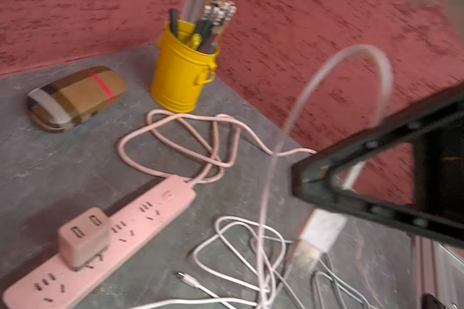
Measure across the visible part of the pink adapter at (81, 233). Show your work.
True size ≈ 3.9 cm
Edges: (72, 219), (96, 255)
Apparent size = √((96 - 72)² + (255 - 219)²) = 43 px
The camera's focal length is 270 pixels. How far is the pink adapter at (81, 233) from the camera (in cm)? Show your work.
Depth = focal length × true size / apparent size = 270 × 3.9 / 43 = 24.5 cm
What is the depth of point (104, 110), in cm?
43.5
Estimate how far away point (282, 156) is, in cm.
56.6
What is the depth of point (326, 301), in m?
0.390
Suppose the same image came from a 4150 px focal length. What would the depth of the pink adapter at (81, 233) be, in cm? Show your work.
Depth = focal length × true size / apparent size = 4150 × 3.9 / 43 = 376.4 cm
